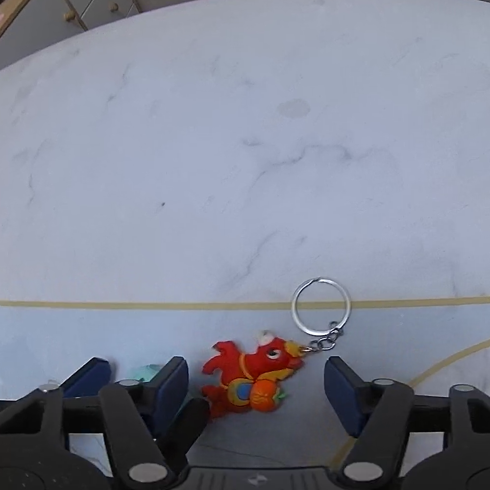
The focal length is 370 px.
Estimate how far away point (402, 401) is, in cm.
8.3
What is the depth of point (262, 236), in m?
0.199
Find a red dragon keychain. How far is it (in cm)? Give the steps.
Location: (250, 378)
Edges: (210, 401), (351, 303)
Apparent size = √((351 - 210)² + (401 - 303)²) = 172 px
Real size ≈ 8.4 cm
Distance from the camera = focal length × real size / apparent size = 370 × 8.4 / 172 = 18.1 cm
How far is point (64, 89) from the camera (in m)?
0.285
